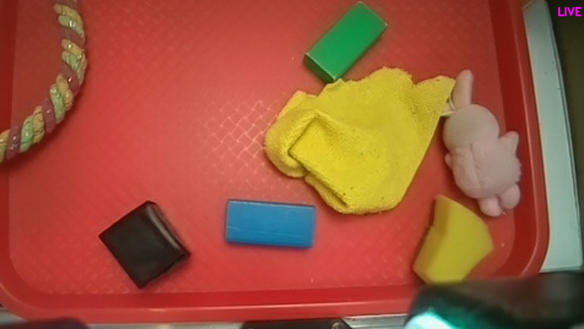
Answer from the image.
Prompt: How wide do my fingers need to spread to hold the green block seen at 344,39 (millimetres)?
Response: 31 mm.

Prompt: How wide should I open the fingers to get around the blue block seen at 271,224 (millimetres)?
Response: 31 mm.

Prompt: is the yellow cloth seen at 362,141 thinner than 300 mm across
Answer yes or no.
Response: Yes.

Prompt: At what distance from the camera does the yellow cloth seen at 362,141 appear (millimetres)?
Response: 287 mm.

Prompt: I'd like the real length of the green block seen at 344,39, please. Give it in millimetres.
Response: 68 mm.

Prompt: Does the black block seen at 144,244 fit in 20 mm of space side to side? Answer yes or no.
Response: No.

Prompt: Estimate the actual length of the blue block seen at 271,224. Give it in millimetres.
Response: 63 mm.

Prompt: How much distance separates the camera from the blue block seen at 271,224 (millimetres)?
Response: 288 mm.

